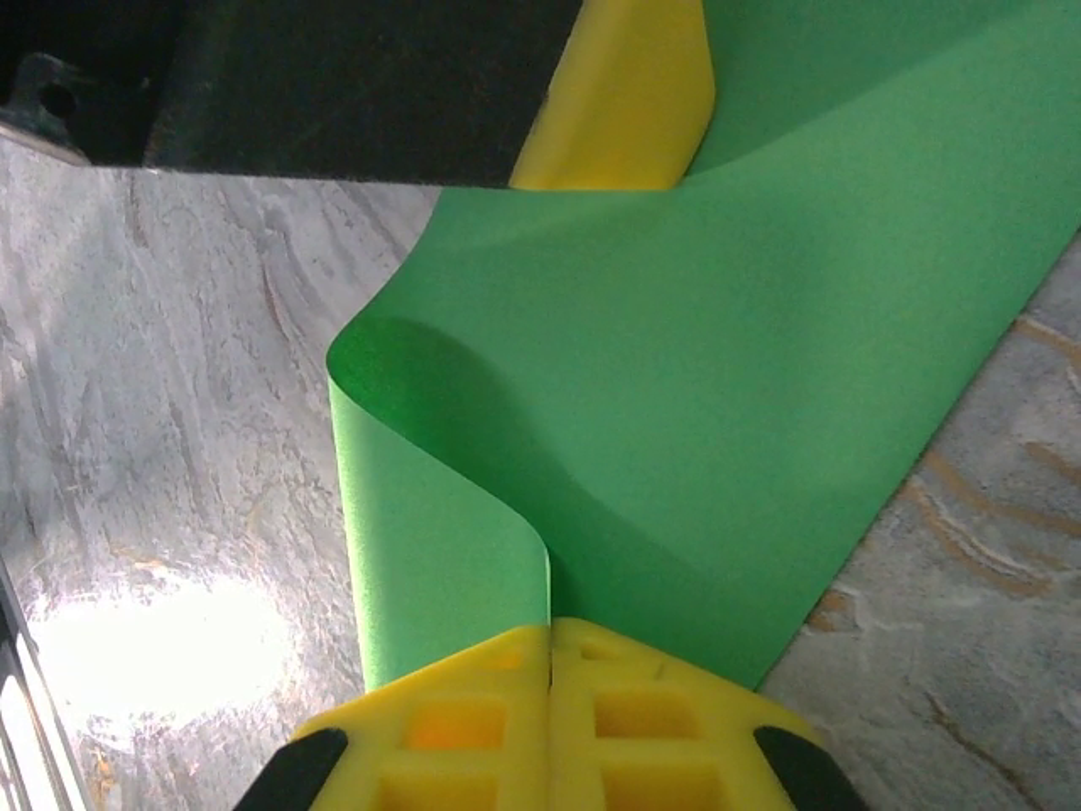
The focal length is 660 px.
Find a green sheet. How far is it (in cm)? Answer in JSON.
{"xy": [684, 387], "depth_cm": 8.7}
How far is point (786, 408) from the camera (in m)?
0.08
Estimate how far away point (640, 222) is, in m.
0.09
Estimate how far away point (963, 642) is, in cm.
7.5
